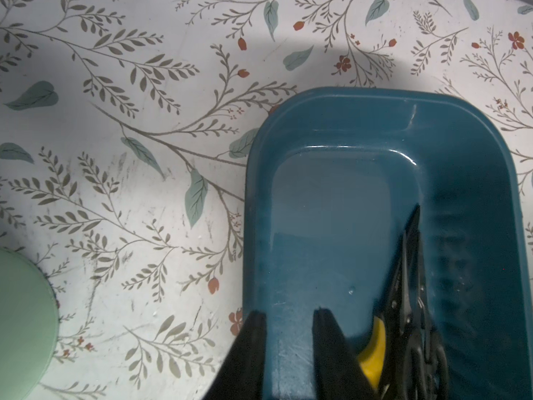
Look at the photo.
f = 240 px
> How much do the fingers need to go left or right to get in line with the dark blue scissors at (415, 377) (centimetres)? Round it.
right 9 cm
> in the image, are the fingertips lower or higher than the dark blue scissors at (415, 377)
higher
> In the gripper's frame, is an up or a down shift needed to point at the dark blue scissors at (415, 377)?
down
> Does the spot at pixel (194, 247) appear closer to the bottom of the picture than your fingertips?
no
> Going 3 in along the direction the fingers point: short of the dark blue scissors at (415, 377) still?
no
